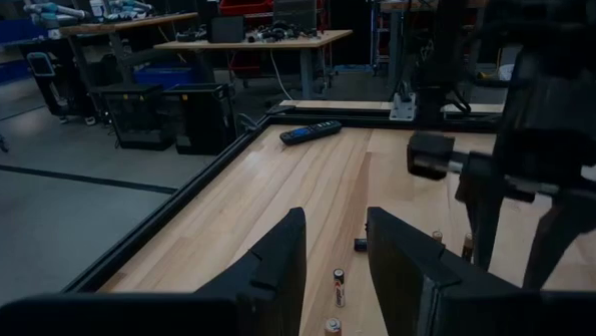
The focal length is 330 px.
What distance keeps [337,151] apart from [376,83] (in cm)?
327.8

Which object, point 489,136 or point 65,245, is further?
point 65,245

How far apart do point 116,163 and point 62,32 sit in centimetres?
158.5

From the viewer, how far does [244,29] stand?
2762 millimetres

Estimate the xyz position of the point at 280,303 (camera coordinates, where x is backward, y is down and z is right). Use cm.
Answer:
(-6.2, 2.6, -0.3)

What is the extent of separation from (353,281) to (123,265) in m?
0.29

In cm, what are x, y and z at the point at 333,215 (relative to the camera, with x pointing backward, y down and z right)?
(-46.3, 6.7, 5.0)

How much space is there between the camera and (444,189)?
1.614ft

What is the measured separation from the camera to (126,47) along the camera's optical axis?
11.235 ft

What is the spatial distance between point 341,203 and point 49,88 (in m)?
4.16

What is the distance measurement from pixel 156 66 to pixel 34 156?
4.449 ft

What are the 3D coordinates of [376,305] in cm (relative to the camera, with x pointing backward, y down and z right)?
(-32.6, 13.9, 7.9)

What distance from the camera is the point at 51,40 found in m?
3.23

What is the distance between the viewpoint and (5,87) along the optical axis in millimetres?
4921

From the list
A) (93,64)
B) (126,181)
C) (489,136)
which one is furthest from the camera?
(93,64)

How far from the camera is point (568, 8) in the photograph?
0.21 m

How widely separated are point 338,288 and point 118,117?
9.975 feet

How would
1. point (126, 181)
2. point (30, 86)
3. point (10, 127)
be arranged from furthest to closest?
1. point (30, 86)
2. point (10, 127)
3. point (126, 181)

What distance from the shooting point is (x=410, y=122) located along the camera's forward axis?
0.69 m

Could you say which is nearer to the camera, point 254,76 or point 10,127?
point 254,76

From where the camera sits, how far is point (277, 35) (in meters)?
2.63

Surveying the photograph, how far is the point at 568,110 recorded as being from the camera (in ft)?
0.61

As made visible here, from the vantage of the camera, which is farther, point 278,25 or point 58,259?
point 278,25
